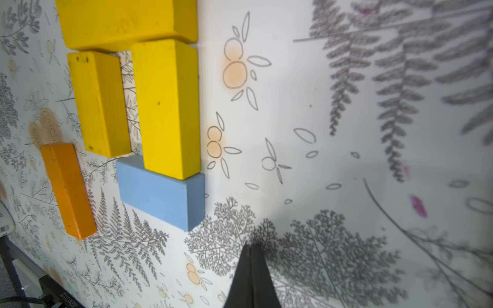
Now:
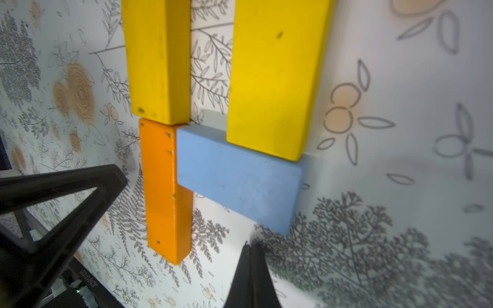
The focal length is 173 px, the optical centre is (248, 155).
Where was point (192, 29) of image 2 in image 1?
[124, 88]
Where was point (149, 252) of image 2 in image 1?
[116, 264]
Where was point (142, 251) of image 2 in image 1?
[110, 264]
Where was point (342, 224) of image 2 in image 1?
[231, 221]
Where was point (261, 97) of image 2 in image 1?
[158, 139]
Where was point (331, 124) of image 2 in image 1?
[211, 152]
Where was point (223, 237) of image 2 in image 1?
[166, 241]
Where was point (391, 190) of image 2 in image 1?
[249, 193]
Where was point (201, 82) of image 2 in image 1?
[135, 124]
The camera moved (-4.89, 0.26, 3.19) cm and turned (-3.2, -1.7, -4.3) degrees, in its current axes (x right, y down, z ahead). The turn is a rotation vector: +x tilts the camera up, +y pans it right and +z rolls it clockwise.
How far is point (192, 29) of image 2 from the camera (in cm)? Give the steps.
Match in image 1: (124, 88)
Lens distortion: small, but non-square pixels can throw off triangulation
Depth ≈ 8.3 cm
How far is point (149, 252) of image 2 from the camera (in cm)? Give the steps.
Match in image 1: (116, 264)
Lens distortion: small, but non-square pixels can throw off triangulation
Depth ≈ 15.7 cm
